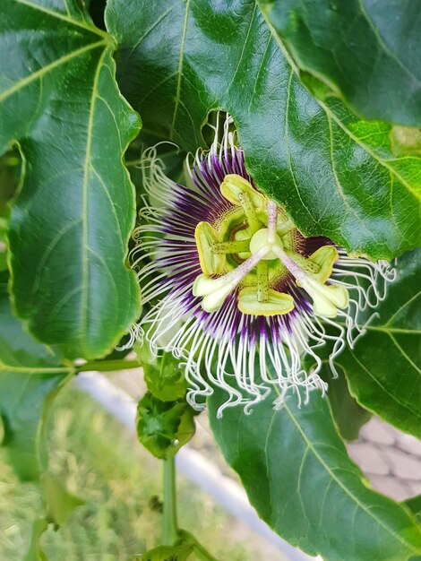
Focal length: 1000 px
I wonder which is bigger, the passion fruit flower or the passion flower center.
the passion fruit flower
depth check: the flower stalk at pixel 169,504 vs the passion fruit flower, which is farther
the flower stalk
